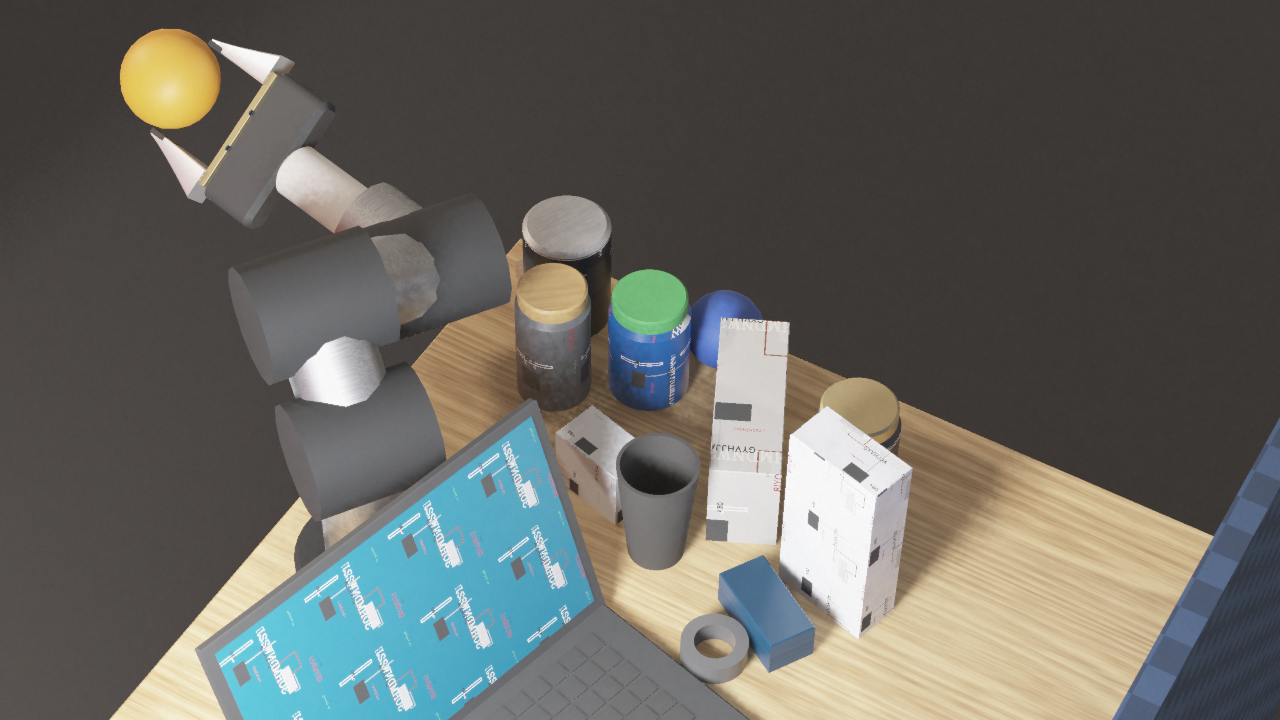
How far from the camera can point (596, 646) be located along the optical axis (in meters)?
2.079

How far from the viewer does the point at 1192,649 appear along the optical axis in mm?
1545

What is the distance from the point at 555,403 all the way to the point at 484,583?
0.262m

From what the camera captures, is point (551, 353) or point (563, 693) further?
point (551, 353)

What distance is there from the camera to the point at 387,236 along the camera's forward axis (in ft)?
6.777

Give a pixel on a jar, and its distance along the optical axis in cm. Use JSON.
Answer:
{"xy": [649, 340], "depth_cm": 218.5}

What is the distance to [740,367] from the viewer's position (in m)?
2.170

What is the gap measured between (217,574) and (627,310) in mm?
1071

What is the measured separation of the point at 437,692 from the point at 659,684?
0.172 meters

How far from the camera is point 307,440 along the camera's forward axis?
1959 mm

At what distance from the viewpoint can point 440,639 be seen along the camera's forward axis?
199.9 centimetres

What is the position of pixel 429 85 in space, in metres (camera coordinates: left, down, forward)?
(0.283, -0.369, 3.650)

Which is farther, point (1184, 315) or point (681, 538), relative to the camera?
point (1184, 315)

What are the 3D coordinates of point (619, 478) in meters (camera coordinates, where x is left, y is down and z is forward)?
(0.016, 0.091, 2.074)

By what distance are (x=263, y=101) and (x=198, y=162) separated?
0.075 meters

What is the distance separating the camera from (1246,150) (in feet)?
11.764

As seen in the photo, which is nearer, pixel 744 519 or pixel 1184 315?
pixel 744 519

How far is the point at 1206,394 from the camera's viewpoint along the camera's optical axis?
10.824ft
